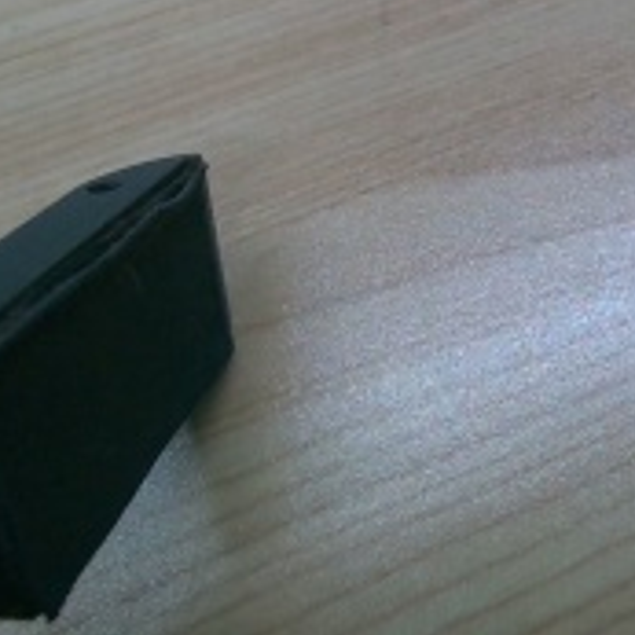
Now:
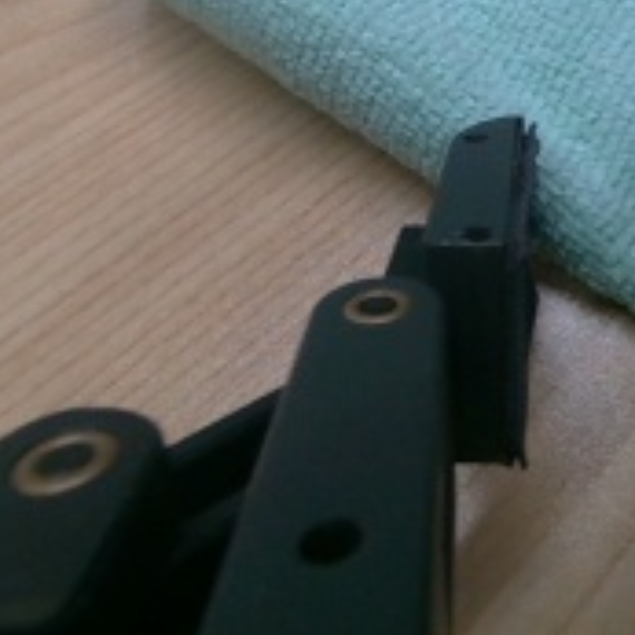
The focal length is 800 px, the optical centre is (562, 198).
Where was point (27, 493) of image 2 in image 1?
on the gripper
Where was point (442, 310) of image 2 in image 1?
on the gripper
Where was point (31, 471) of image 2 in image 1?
on the gripper
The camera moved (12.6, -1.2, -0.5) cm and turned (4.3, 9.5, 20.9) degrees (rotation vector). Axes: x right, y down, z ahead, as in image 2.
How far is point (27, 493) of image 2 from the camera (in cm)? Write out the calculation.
In image 1: it moves with the camera, so can't triangulate
Depth by eye: about 5.3 cm
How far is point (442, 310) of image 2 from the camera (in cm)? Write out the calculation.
In image 1: it moves with the camera, so can't triangulate
Depth by eye: about 7.2 cm
